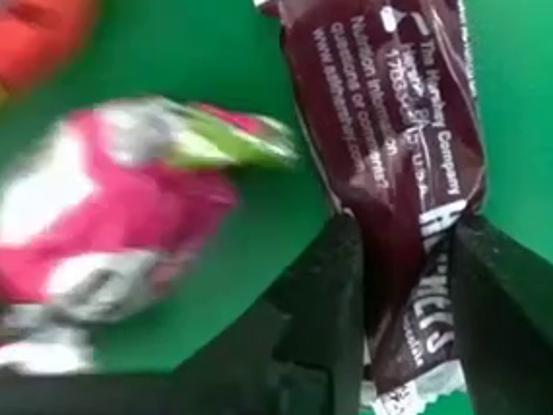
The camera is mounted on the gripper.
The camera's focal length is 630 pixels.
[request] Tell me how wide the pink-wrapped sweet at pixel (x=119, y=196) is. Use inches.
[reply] 1.1 in
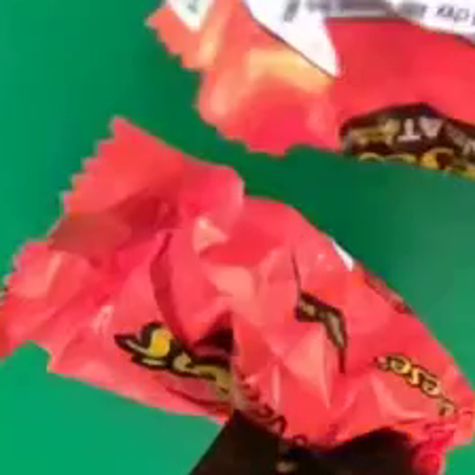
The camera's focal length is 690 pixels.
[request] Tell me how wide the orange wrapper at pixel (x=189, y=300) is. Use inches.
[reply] 1.2 in
